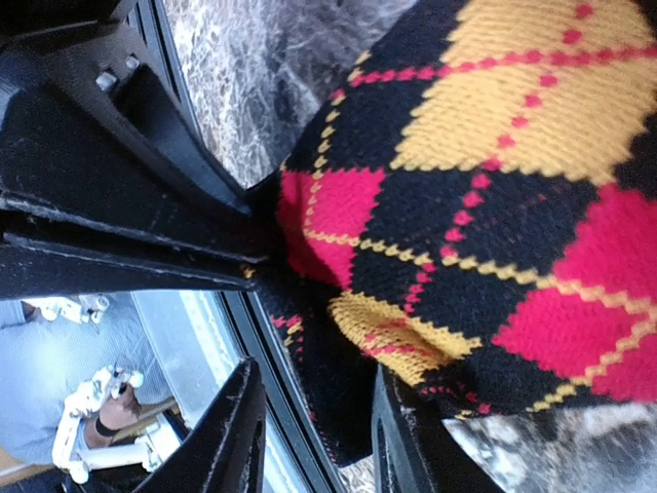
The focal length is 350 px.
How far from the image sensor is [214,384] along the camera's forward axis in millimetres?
260

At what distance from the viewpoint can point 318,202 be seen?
0.080m

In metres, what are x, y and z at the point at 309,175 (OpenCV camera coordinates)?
(-0.002, -0.017, 0.080)

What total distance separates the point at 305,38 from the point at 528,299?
81 millimetres

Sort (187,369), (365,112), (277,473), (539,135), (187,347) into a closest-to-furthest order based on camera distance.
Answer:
(539,135)
(365,112)
(277,473)
(187,347)
(187,369)

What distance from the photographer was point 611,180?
0.115 ft

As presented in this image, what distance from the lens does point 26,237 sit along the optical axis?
0.144 ft

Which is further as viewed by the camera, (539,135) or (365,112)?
(365,112)

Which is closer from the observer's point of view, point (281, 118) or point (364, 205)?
point (364, 205)

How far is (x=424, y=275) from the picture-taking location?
0.065 m

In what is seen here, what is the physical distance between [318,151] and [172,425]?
2.953 feet

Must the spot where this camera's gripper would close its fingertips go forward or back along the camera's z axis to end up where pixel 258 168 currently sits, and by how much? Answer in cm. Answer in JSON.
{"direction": "forward", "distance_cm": 3.9}

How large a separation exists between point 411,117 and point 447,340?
0.044 m

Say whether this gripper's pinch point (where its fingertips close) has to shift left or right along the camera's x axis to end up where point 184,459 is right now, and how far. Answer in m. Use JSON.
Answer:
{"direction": "left", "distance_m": 0.021}

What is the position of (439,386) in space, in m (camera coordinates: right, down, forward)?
(0.025, 0.029, 0.066)

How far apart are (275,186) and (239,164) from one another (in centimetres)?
4.6

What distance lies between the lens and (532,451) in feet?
0.212

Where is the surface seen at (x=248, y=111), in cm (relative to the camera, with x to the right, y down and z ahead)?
(-2.4, -4.7, 11.4)

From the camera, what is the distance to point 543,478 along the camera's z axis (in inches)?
2.47

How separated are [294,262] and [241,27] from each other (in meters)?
0.082

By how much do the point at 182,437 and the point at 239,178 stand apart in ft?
2.682

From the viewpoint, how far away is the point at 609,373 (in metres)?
0.042

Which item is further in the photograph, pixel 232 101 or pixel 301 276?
pixel 232 101

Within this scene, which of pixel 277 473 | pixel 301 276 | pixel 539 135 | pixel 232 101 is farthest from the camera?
pixel 277 473

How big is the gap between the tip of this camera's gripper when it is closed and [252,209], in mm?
46

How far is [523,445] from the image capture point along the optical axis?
67mm

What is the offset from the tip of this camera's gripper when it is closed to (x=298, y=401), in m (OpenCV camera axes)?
(-0.010, 0.042, 0.073)
